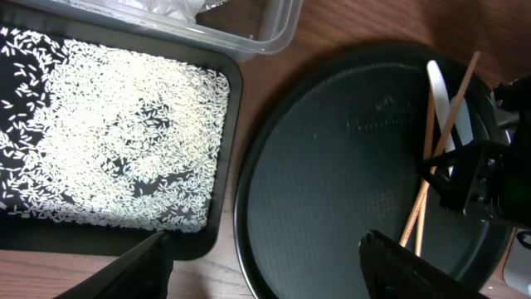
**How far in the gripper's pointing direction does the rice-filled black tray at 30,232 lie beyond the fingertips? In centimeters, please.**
11.0 centimeters.

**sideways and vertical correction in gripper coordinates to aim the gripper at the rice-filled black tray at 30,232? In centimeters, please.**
21.2 centimeters left and 9.9 centimeters down.

